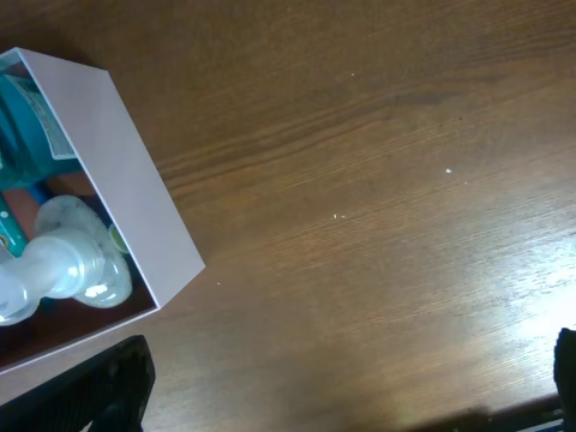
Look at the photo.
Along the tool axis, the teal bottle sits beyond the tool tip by 14.9 centimetres.
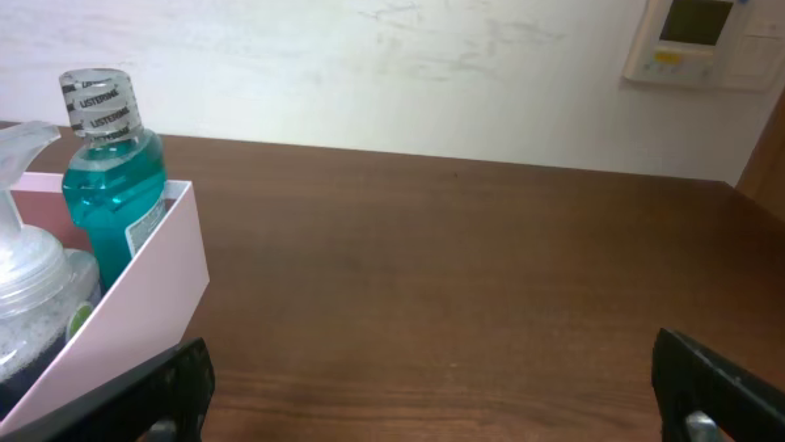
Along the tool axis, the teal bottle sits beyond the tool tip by 14.4 centimetres.
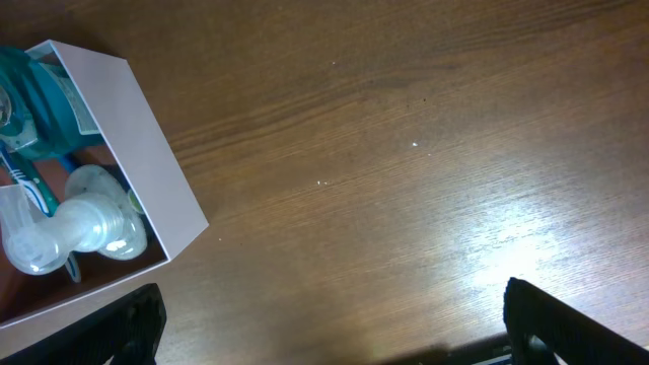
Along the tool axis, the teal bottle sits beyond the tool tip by 14.9 centimetres.
